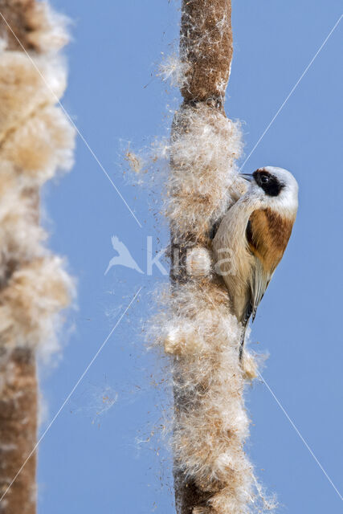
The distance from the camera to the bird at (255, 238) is 18.6 inches.
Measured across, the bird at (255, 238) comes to 1.4 inches.
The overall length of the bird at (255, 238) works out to 3.9 inches.
